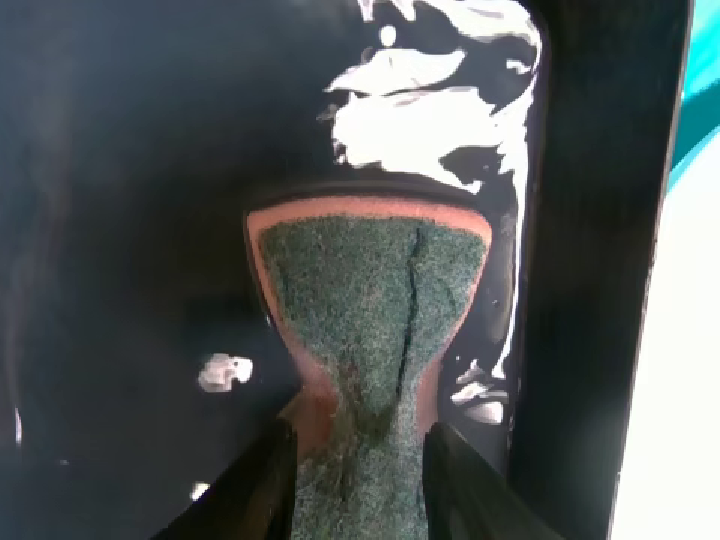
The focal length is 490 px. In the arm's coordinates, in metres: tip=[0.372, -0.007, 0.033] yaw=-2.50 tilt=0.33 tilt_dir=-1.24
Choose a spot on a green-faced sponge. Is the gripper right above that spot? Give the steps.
Green-faced sponge: at (368, 317)
Where the gripper would land: (357, 443)
Gap right in the image ≈ 0.001 m
Gap up in the image ≈ 0.026 m
Image right, in the arm's axes = (cos(yaw), sin(yaw)) = (cos(-2.50), sin(-2.50)) = (-0.801, -0.598)
Image up, in the arm's axes = (-sin(yaw), cos(yaw)) = (0.598, -0.801)
Move = gap right * image right + gap up * image up = 0.001 * (-0.801, -0.598) + 0.026 * (0.598, -0.801) = (0.015, -0.021) m
Target = tip + move = (0.372, -0.007) + (0.015, -0.021) = (0.387, -0.028) m
Distance to move = sqrt(0.015^2 + (-0.021)^2) = 0.026 m
Lined up (within 0.02 m)? 0.026 >= 0.02, so no
